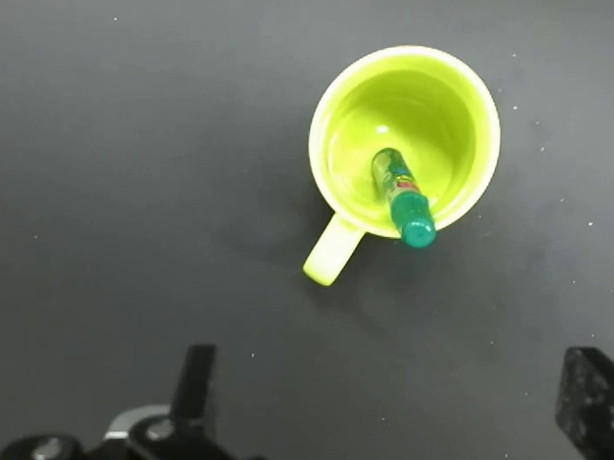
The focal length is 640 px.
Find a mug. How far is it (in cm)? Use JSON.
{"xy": [440, 122], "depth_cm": 36.6}
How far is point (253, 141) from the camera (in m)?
0.39
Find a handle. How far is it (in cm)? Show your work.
Location: (333, 251)
Edges: (314, 281), (349, 223)
Size in pixels = √((349 − 314)² + (281 − 223)²) = 68 px
Real size ≈ 3.5 cm
Distance = focal length × real size ÷ size in pixels = 640 × 3.5 ÷ 68 = 32.9 cm
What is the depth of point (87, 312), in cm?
41.9
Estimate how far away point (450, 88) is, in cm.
31.0
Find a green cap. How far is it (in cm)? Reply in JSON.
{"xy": [412, 221], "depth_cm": 26.7}
